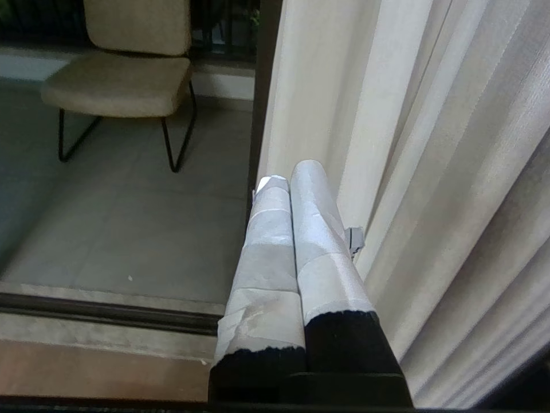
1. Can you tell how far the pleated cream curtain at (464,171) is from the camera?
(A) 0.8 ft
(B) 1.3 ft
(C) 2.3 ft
B
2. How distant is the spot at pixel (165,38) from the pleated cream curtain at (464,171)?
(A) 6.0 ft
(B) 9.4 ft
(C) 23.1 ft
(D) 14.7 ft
A
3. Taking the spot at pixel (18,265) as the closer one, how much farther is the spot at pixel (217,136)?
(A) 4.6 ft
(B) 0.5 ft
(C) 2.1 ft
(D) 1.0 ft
C
